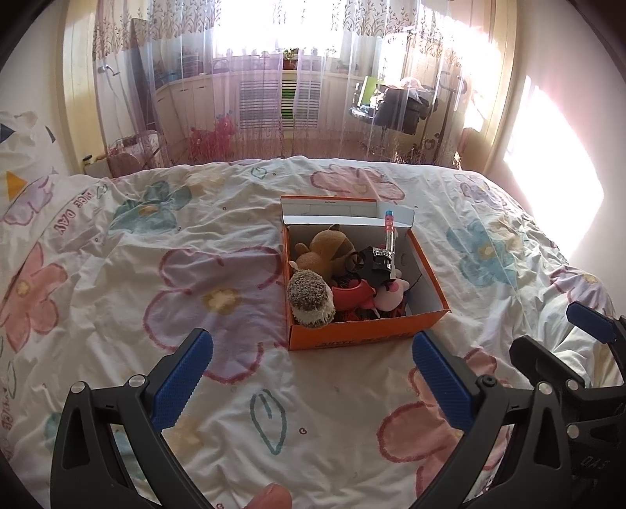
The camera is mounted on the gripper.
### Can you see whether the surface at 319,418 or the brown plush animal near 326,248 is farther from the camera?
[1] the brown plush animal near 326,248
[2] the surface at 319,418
1

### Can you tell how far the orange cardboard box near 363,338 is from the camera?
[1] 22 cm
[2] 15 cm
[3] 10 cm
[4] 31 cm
4

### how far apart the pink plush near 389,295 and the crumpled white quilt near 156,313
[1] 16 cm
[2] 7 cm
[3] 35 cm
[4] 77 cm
3

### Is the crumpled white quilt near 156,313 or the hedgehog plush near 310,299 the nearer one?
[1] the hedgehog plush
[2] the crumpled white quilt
1

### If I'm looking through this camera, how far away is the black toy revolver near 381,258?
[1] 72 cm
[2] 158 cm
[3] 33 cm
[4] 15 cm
3

